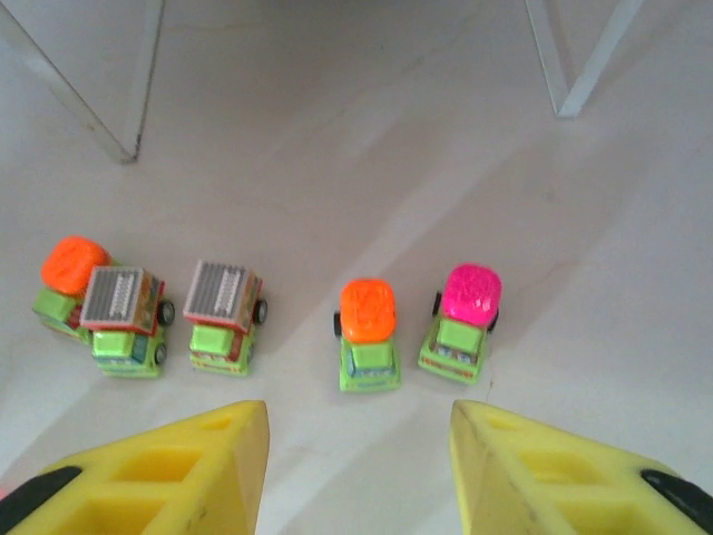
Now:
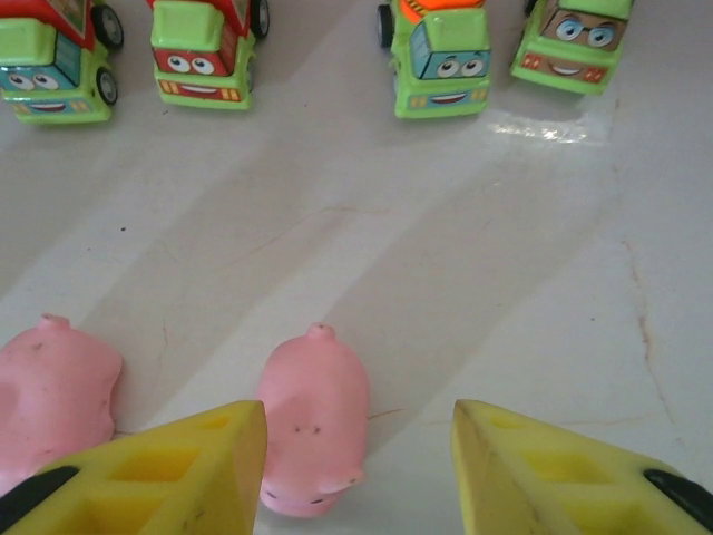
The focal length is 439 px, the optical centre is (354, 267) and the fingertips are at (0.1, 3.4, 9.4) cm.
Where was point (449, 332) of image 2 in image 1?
out of view
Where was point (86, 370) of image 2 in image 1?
out of view
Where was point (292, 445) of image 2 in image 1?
out of view
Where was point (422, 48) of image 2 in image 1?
[350, 364]
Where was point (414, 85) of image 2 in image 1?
[348, 379]
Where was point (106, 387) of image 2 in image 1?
out of view
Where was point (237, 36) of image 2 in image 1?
[242, 336]
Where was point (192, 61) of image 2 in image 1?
[212, 356]
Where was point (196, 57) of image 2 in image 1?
[215, 355]
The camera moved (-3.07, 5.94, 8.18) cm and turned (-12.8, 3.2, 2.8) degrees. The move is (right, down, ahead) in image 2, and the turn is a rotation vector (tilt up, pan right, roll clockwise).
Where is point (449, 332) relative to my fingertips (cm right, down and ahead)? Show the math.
In image 1: out of view, so can't triangulate
Estimated depth ≈ 13.3 cm
Right of the camera = (x − centre x) × depth / focal length = (449 − 354) × 13.3 / 439 = 2.9 cm
Down from the camera = (y − centre y) × depth / focal length = (332 − 267) × 13.3 / 439 = 2.0 cm
From the fingertips = (right, down, depth) − fingertips = (2.9, 2.0, 13.3) − (0.1, 3.4, 9.4) = (2.8, -1.4, 3.9) cm
Is that point where the fingertips would close? no
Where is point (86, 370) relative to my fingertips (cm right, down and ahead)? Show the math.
In image 1: out of view, so can't triangulate
Estimated depth ≈ 11.5 cm
Right of the camera = (x − centre x) × depth / focal length = (86 − 354) × 11.5 / 439 = -7.0 cm
Down from the camera = (y − centre y) × depth / focal length = (370 − 267) × 11.5 / 439 = 2.7 cm
From the fingertips = (right, down, depth) − fingertips = (-7.0, 2.7, 11.5) − (0.1, 3.4, 9.4) = (-7.1, -0.7, 2.1) cm
Is that point where the fingertips would close? no
